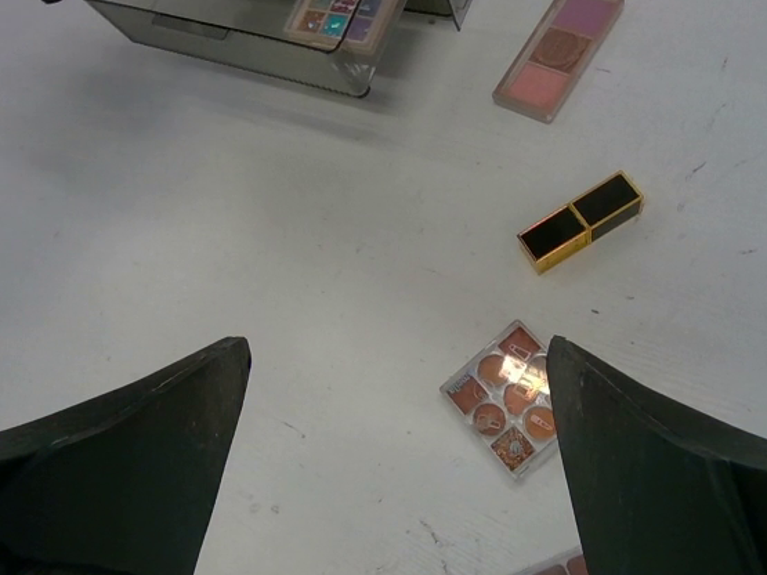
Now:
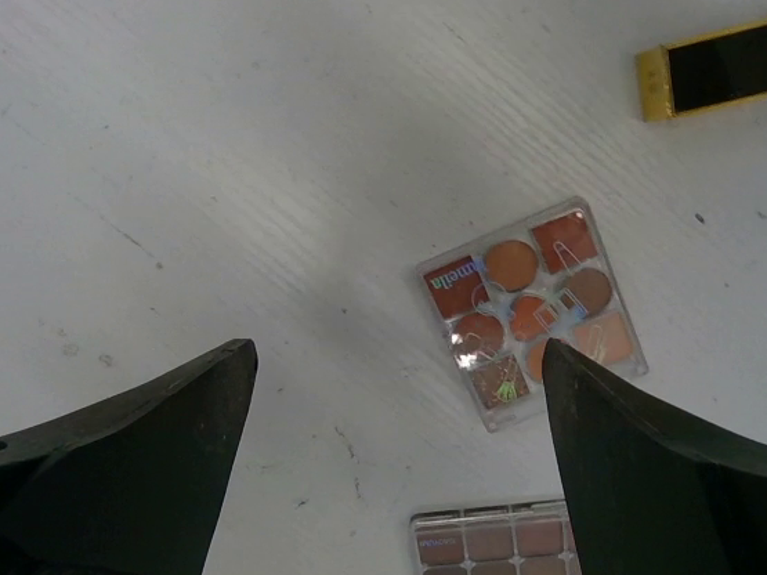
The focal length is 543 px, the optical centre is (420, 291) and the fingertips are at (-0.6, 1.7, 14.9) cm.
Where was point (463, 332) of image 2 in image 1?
[479, 419]
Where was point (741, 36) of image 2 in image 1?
[552, 218]
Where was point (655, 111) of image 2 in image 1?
[536, 266]
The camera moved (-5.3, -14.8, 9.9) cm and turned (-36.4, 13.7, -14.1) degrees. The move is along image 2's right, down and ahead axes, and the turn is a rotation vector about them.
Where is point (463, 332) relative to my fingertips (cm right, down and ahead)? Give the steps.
Match in image 1: (479, 419)
Lens distortion: small
Without the rotation = (479, 419) rotated by (36.4, -13.7, 14.1) degrees = (356, 55)
Shift in y = 55 - 332 = -277 px
Pixels from centre = 55 - 291 = -236 px
Depth = (focal length * move down - pixels from centre * move ahead) / shift = (543 * (-14.8) - (-236) * 9.9) / (-277) = (-8036.4 - (-2336.4)) / (-277) = -5700 / (-277) = 20.6 cm
Right of the camera = (x - centre x) * depth / focal length = (463 - 420) * 20.6 / 543 = 1.6 cm
Down from the camera = (y - centre y) * depth / focal length = (332 - 291) * 20.6 / 543 = 1.6 cm
From the fingertips = (right, down, depth) - fingertips = (1.6, 1.6, 20.6) - (-0.6, 1.7, 14.9) = (2.2, -0.1, 5.7) cm
If I closed now, would that point be between the fingertips? no
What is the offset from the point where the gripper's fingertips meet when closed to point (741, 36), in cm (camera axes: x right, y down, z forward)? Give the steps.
Match in image 1: (552, 218)
Lens distortion: small
Without the rotation = (552, 218) rotated by (36.4, -13.7, 14.1) degrees = (508, -183)
Shift in x = 508 - 741 = -233 px
Pixels from centre = 508 - 420 = 88 px
Depth = (focal length * move right - pixels from centre * move ahead) / shift = (543 * (-5.3) - 88 * 9.9) / (-233) = (-2877.9 - 871.2) / (-233) = -3749.1 / (-233) = 16.1 cm
Right of the camera ~ 9.7 cm
Down from the camera ~ -7.7 cm
From the fingertips = (right, down, depth) - fingertips = (9.7, -7.7, 16.1) - (-0.6, 1.7, 14.9) = (10.3, -9.4, 1.2) cm
If I closed now, would that point be between the fingertips? no
